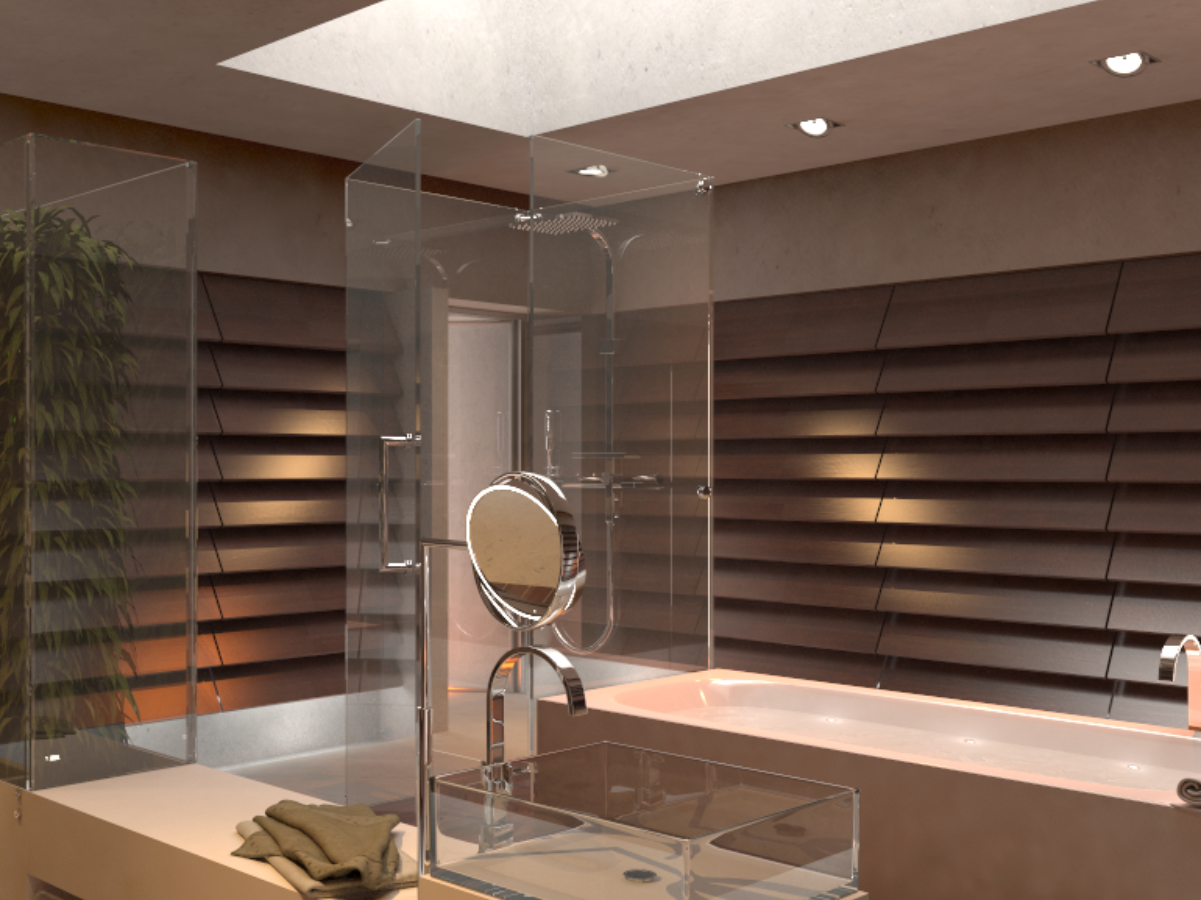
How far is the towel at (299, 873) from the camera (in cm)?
210.8
